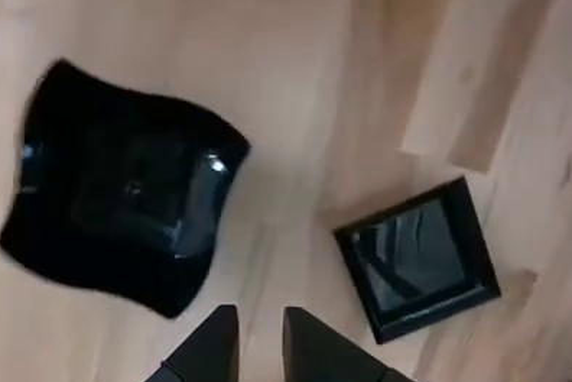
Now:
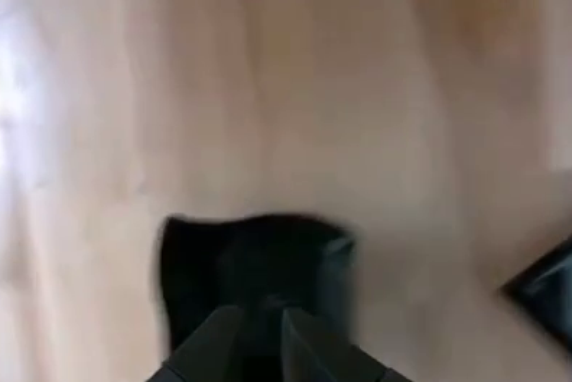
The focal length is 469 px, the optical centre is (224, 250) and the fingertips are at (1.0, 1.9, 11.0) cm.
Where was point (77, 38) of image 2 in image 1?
out of view
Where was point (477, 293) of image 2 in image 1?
[312, 229]
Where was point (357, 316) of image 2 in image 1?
[218, 228]
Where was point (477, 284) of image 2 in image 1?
[314, 222]
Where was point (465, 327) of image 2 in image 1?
[295, 254]
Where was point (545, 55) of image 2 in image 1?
[429, 57]
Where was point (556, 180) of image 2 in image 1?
[396, 158]
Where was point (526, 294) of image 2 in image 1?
[351, 239]
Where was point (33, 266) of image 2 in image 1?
out of view
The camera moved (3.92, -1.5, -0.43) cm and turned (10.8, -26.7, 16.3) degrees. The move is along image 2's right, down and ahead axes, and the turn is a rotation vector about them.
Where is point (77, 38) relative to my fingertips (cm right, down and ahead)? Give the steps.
Same point in image 1: out of view, so can't triangulate
Depth by eye ≈ 25.4 cm
Right of the camera = (x - centre x) · depth / focal length = (77 - 224) · 25.4 / 469 = -8.0 cm
Down from the camera = (y - centre y) · depth / focal length = (38 - 250) · 25.4 / 469 = -11.5 cm
Offset = (right, down, depth) - fingertips = (-8.0, -11.5, 25.4) - (1.0, 1.9, 11.0) = (-9.0, -13.4, 14.4) cm
Would the fingertips close on that exact spot? no
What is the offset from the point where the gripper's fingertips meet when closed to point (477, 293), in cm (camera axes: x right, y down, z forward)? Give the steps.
Same point in image 1: (312, 229)
Lens distortion: small
Without the rotation = (312, 229) rotated by (-10.8, 26.7, -16.3) degrees = (581, 258)
Parallax in x = 581 - 477 = 104 px
Pixels from centre = 581 - 224 = 357 px
Depth = (focal length · move right - pixels from centre · move ahead) / parallax = (469 · 3.92 - 357 · (-0.43)) / 104 = (1838.48 - (-153.51)) / 104 = 1991.99 / 104 = 19.2 cm
Right of the camera = (x - centre x) · depth / focal length = (477 - 224) · 19.2 / 469 = 10.4 cm
Down from the camera = (y - centre y) · depth / focal length = (293 - 250) · 19.2 / 469 = 1.8 cm
Offset = (right, down, depth) - fingertips = (10.4, 1.8, 19.2) - (1.0, 1.9, 11.0) = (9.4, -0.1, 8.2) cm
Would the fingertips close on that exact spot? no
